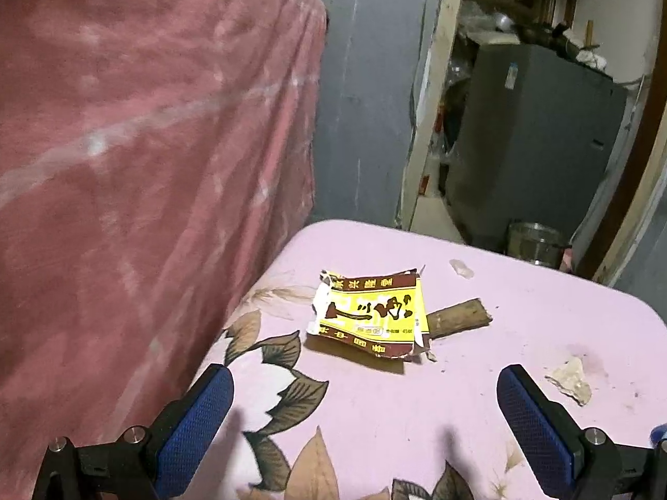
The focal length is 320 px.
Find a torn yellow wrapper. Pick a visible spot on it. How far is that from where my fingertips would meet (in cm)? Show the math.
Where the fingertips would meet: pixel (361, 359), depth ~ 13.1 cm
Torn yellow wrapper: pixel (368, 314), depth ~ 18.6 cm
Forward = object depth - fingertip depth = 18.6 - 13.1 = 5.5 cm
Right of the fingertips ~ 0.4 cm
Down from the fingertips ~ -1.3 cm
Straight-line distance = sqrt(forward**2 + right**2 + down**2) = sqrt(5.5**2 + 0.4**2 + (-1.3)**2) = 5.7 cm
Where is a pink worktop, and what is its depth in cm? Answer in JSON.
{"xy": [542, 321], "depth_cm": 22.9}
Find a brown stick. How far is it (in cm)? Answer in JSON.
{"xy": [459, 317], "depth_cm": 20.5}
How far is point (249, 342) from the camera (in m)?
0.17
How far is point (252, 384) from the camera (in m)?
0.15
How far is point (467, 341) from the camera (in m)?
0.20
